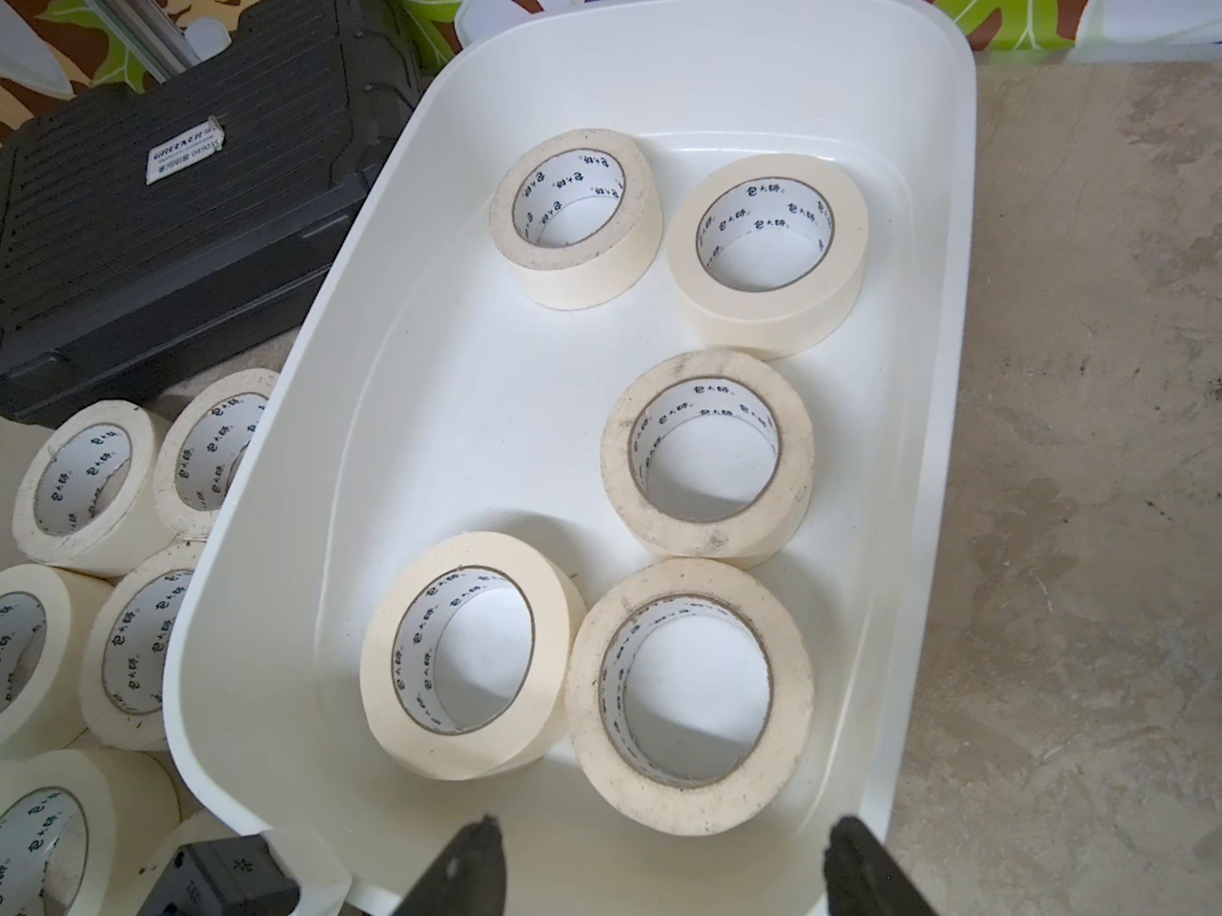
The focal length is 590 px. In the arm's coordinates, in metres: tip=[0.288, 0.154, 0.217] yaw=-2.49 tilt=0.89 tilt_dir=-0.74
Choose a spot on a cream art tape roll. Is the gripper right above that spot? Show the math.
Cream art tape roll: at (767, 248)
Going straight down, the gripper lands at: (743, 816)
Offset right in the image ≈ 0.029 m
Offset up in the image ≈ 0.316 m
Image right, in the arm's axes = (cos(yaw), sin(yaw)) = (cos(-2.49), sin(-2.49)) = (-0.795, -0.606)
Image up, in the arm's axes = (-sin(yaw), cos(yaw)) = (0.606, -0.795)
Move = offset right * image right + offset up * image up = 0.029 * (-0.795, -0.606) + 0.316 * (0.606, -0.795) = (0.168, -0.269) m
New position = tip + move = (0.288, 0.154) + (0.168, -0.269) = (0.456, -0.115) m
Length of the move = sqrt(0.168^2 + (-0.269)^2) = 0.317 m
Lined up (within 0.02 m)? 0.317 >= 0.02, so no
